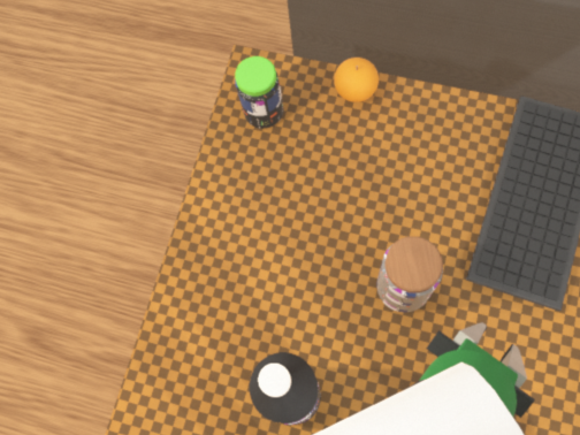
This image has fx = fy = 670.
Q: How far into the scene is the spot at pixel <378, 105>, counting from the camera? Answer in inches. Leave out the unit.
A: 41.4
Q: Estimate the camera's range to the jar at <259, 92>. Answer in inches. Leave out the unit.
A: 37.0
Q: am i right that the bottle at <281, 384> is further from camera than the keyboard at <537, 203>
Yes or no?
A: No
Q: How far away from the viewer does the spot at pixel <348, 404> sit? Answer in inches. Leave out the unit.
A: 36.3
